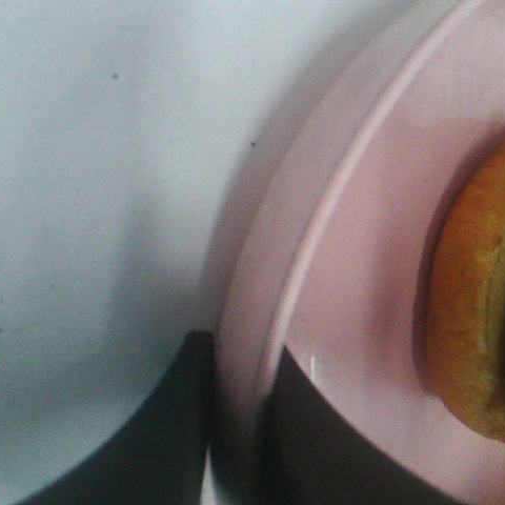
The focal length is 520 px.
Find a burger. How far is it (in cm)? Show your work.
Location: (499, 317)
Edges: (493, 153), (493, 439)
Apparent size = 439 - 153 = 286 px
Real size ~ 8.0 cm
Depth = focal length * real size / apparent size = 520 * 8.0 / 286 = 14.5 cm
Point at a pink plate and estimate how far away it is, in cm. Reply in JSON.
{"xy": [351, 254], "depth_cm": 13.1}
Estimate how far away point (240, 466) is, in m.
0.09
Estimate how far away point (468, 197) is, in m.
0.15
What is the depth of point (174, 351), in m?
0.11
